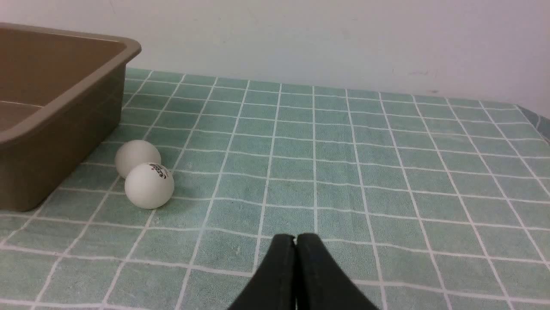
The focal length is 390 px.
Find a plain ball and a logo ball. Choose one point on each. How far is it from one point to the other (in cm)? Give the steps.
Plain ball: pixel (137, 157), depth ≈ 35.9 cm
Logo ball: pixel (148, 185), depth ≈ 32.9 cm
Difference across the image ≈ 3.2 cm
Depth difference = 35.9 - 32.9 = 3.0 cm
Distance = √(difference across the image² + depth difference²) = √(3.2² + 3.0²) = 4.4 cm
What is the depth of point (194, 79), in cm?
58.2
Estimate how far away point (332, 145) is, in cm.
45.2
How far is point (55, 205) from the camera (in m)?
0.35
